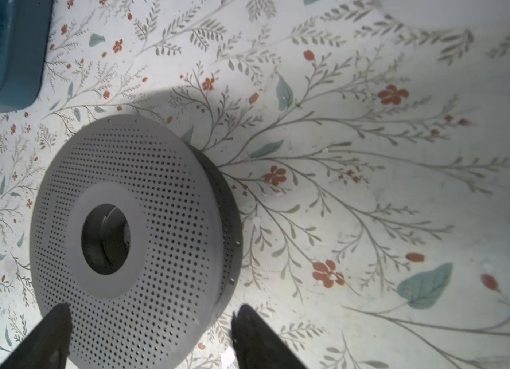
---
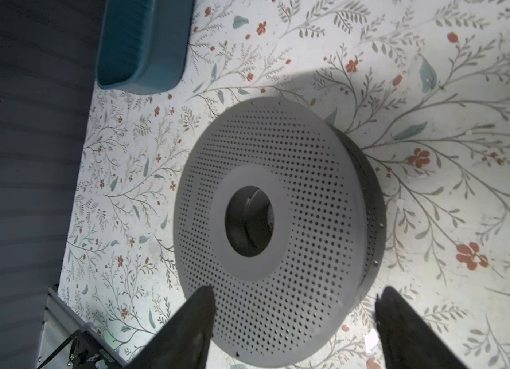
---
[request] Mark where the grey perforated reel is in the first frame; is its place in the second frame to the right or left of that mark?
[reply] right
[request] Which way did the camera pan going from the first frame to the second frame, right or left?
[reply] left
